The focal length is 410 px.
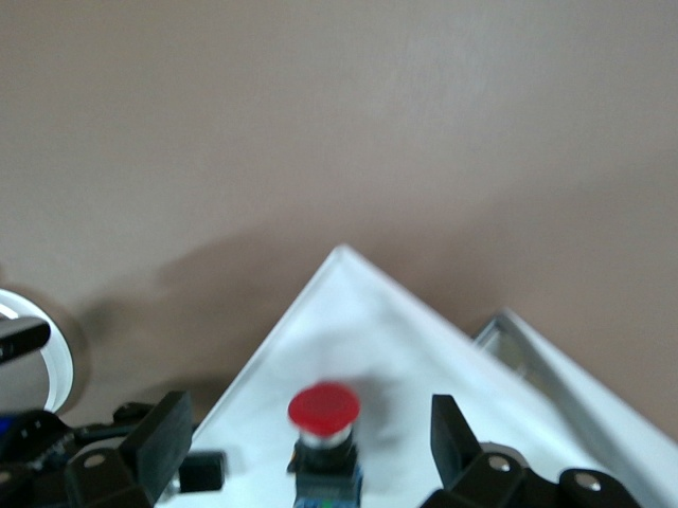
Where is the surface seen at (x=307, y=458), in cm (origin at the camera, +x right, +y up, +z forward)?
(-1.8, -10.9, 21.9)

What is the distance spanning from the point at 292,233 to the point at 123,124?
0.600ft

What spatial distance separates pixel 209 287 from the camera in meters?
0.395

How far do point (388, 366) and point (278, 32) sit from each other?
0.282 meters

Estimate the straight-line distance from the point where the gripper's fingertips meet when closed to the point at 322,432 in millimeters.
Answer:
52

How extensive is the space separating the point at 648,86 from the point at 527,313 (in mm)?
204

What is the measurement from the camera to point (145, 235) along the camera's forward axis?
39.0cm

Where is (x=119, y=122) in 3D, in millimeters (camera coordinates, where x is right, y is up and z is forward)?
(-202, 121, 369)

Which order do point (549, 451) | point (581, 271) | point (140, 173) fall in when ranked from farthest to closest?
point (140, 173), point (581, 271), point (549, 451)

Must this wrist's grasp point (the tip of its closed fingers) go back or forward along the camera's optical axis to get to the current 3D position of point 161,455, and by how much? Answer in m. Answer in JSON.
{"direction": "back", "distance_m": 0.038}

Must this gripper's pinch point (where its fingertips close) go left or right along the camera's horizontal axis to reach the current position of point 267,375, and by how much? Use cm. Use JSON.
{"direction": "left", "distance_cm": 3.2}

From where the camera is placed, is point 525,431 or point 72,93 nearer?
point 525,431

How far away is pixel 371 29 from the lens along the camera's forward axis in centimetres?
32.9

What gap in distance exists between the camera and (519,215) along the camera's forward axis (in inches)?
13.72

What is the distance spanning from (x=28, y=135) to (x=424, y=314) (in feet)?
1.324

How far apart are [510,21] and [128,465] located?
14.50 inches

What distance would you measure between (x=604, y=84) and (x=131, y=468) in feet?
1.270

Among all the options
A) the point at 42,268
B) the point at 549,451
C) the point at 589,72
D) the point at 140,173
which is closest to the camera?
the point at 549,451

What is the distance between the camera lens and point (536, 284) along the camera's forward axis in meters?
0.360

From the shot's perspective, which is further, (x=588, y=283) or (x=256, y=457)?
(x=588, y=283)

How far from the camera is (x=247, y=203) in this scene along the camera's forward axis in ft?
1.222

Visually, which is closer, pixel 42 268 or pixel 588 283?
pixel 588 283

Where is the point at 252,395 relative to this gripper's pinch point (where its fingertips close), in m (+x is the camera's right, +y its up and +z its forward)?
(-0.042, -0.023, 0.078)

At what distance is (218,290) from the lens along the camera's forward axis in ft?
1.295

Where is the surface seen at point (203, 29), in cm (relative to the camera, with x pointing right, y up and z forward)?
(-11.6, 19.2, 34.3)

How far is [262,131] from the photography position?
357 mm

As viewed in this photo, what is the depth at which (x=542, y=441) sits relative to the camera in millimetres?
202
